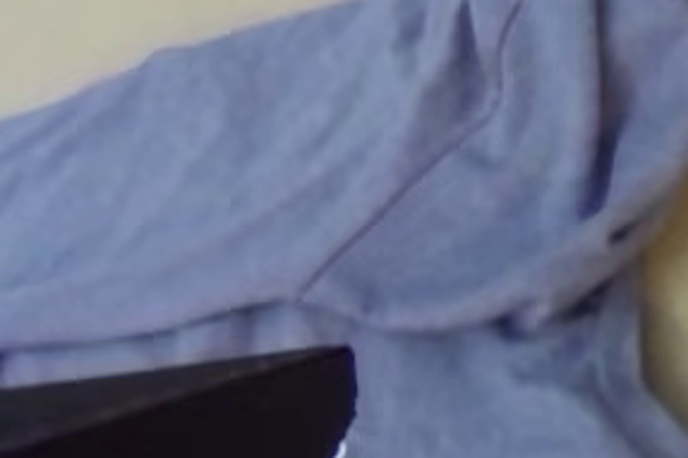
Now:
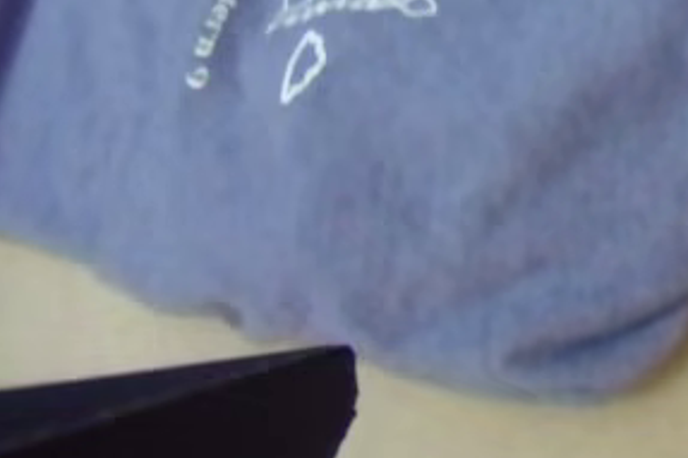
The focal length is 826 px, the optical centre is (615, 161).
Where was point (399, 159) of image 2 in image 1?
out of view
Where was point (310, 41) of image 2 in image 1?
out of view
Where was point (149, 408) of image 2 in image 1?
on the gripper
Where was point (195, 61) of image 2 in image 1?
out of view
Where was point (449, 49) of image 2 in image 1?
out of view
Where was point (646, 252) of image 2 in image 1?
out of view
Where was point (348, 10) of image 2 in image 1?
out of view
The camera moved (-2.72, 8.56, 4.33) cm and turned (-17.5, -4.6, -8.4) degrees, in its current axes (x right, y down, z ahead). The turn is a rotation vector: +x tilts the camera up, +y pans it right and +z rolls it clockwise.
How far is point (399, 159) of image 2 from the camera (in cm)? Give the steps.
Same point in image 1: out of view, so can't triangulate
Estimated depth ≈ 21.3 cm
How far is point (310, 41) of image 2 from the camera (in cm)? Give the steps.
Same point in image 1: out of view, so can't triangulate
Estimated depth ≈ 23.5 cm
